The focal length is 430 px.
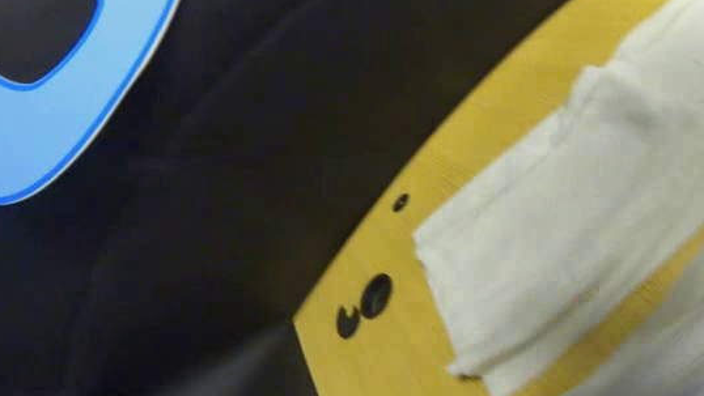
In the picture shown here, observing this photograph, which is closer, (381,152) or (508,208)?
(508,208)

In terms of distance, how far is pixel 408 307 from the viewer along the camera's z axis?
406 millimetres

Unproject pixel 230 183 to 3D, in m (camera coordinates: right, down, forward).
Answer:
(-0.135, -0.022, 0.453)

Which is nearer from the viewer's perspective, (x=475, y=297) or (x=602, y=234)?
(x=602, y=234)

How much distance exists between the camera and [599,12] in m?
0.447

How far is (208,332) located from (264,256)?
0.145 meters

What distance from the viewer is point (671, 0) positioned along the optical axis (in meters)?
0.335

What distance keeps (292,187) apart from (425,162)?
17.4 cm

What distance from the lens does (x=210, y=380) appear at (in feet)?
1.746

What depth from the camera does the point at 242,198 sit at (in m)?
0.469

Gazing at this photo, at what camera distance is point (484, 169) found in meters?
0.419

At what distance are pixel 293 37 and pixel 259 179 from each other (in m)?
0.177

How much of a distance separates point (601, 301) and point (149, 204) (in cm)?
42.4

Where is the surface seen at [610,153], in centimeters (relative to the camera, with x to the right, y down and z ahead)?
(20.4, -5.0, 29.4)

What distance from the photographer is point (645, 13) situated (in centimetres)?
37.6

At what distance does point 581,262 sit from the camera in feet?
0.825

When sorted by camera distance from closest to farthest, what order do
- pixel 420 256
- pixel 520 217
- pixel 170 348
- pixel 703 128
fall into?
pixel 703 128, pixel 520 217, pixel 420 256, pixel 170 348

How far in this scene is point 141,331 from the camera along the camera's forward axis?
18.10 inches

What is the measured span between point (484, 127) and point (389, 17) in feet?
0.621

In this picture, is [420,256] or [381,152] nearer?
[420,256]

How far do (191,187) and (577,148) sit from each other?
1.251ft

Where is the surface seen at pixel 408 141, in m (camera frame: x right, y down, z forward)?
(0.072, -0.085, 0.550)

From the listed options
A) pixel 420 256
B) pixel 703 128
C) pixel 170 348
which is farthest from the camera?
pixel 170 348
